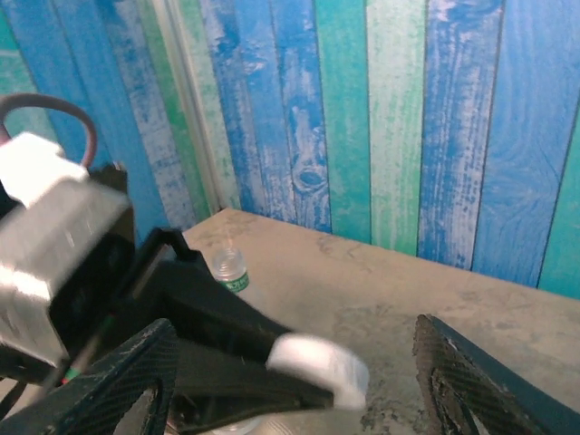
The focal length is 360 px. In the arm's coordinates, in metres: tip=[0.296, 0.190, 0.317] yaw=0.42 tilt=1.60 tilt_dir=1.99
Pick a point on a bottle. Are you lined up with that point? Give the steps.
Bottle: pixel (228, 265)
Where the gripper would land if it went straight down: below the image
Error right in the image ≈ -0.103 m
Error up in the image ≈ 0.287 m
Image right, in the arm's axes = (cos(yaw), sin(yaw)) = (cos(0.42), sin(0.42)) = (0.913, 0.408)
Image up, in the arm's axes = (-sin(yaw), cos(yaw)) = (-0.408, 0.913)
Move = error right × image right + error up × image up = -0.103 × (0.913, 0.408) + 0.287 × (-0.408, 0.913) = (-0.211, 0.220) m
New position = tip + move = (0.296, 0.190) + (-0.211, 0.220) = (0.085, 0.410) m
Distance to move = √((-0.211)² + 0.220²) = 0.305 m
Lined up (within 0.02 m)? 0.305 ≥ 0.02, so no
